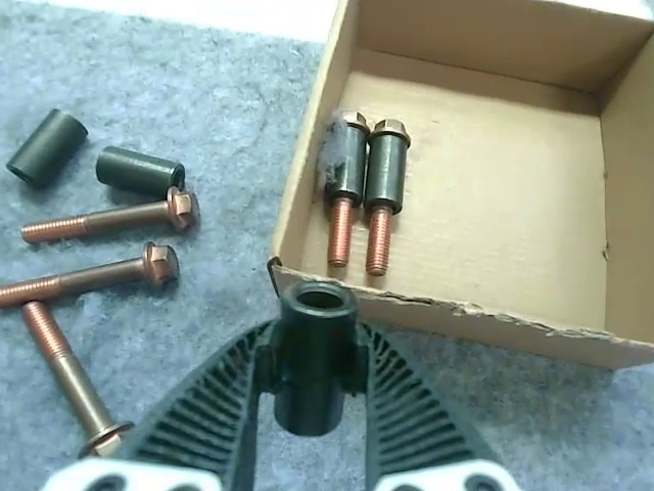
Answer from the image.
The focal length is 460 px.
Give the 3D distance separating the spot at pixel (223, 293) and the cardboard box at (492, 205). (Unit: cm) Tell me briefly.
Answer:
Estimated: 13.2 cm.
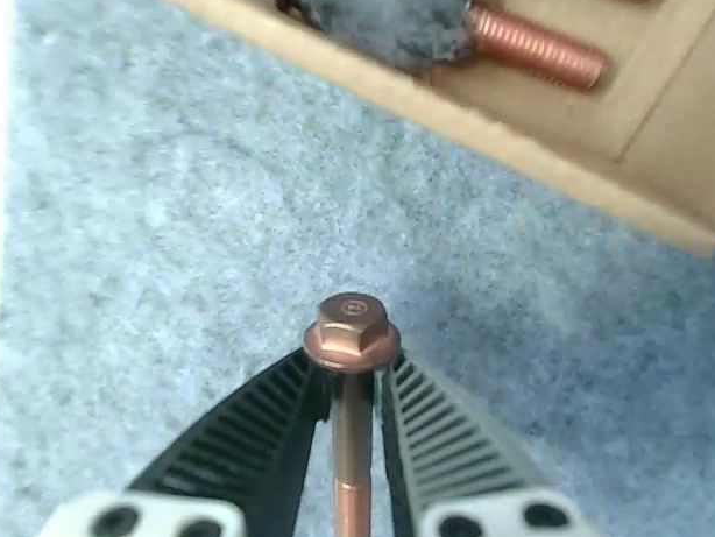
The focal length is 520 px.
Give the 3D distance separating the cardboard box at (451, 122) and the copper bolt at (352, 331). (Unit: cm) Tell me briefly.
Answer:
Estimated: 4.6 cm.
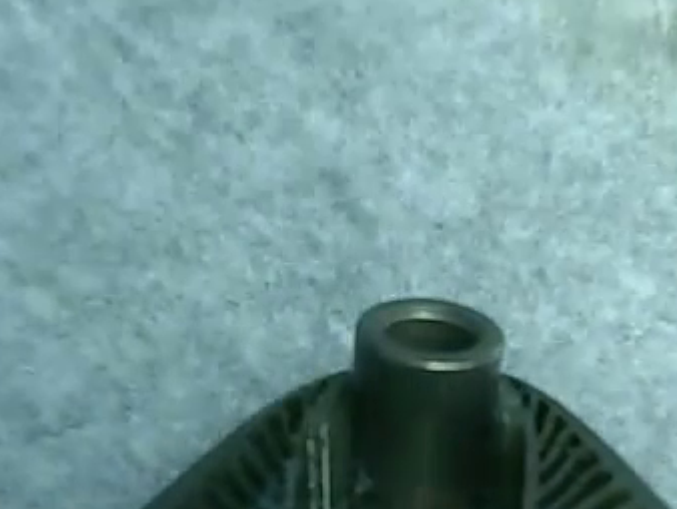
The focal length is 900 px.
Give the 3D distance separating the spot at pixel (5, 489) and the spot at pixel (353, 123). (Unit: cm) Tell me briefly.
Answer:
Estimated: 9.4 cm.
